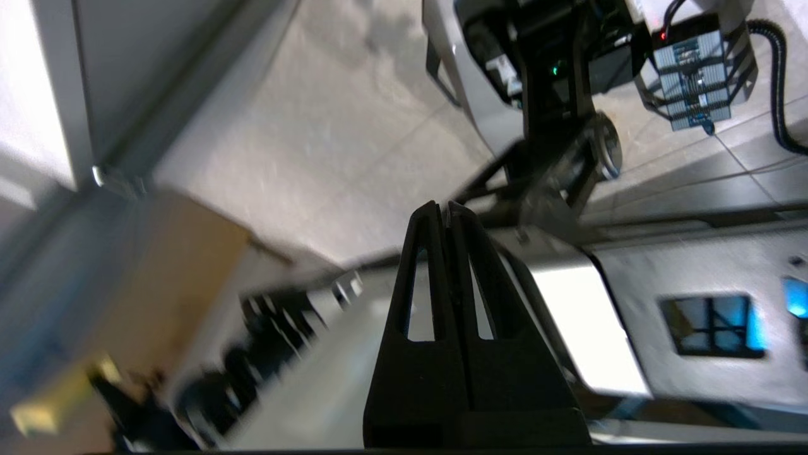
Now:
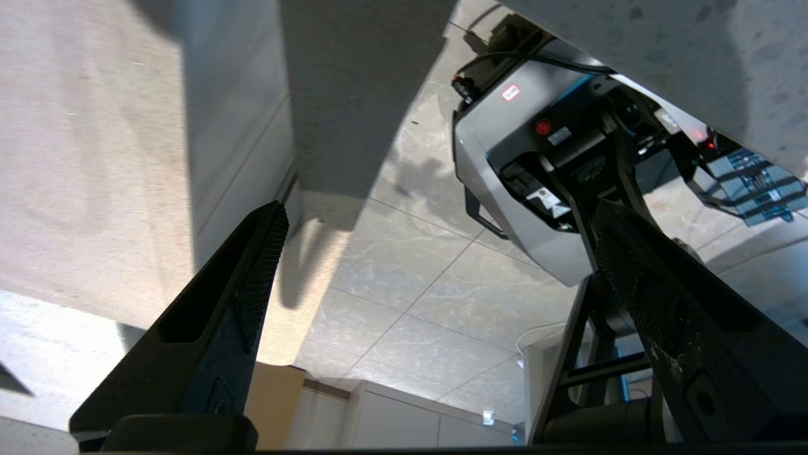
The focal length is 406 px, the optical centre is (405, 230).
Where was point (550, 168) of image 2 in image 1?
[514, 36]
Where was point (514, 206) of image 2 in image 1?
[472, 69]
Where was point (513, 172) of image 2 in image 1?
[478, 31]
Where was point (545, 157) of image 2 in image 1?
[512, 22]
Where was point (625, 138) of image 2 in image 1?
[589, 18]
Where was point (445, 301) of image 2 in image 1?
[395, 177]
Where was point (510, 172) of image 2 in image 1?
[475, 31]
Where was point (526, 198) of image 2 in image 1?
[486, 65]
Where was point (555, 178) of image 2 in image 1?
[517, 48]
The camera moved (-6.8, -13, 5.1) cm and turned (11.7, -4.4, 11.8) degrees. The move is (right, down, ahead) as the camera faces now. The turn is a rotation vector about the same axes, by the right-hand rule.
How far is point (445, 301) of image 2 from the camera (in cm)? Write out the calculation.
Match in image 1: (395, 177)
Lens distortion: small
Without the rotation = (395, 177) rotated by (-11.7, 4.4, -11.8) degrees = (424, 260)
Disparity in y = 260 - 301 = -41 px
Pixels from centre = 260 - 230 = 30 px
Depth = (focal length * move down - pixels from centre * move ahead) / disparity = (406 * (-13) - 30 * 5.1) / (-41) = (-5278 - 153) / (-41) = -5431 / (-41) = 132.5 cm
